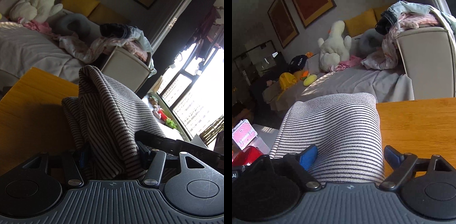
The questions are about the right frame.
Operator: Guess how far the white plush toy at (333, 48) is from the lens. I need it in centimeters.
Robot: Somewhere near 126 cm.
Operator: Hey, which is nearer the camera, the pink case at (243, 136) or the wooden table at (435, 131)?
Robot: The wooden table is the nearer one.
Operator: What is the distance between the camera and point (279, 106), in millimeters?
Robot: I'd say 1760 mm.
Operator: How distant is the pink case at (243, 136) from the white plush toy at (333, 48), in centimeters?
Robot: Close to 119 cm.
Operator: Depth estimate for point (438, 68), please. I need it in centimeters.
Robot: Roughly 41 cm from the viewpoint.
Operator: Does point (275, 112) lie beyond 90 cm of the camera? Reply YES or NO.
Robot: YES
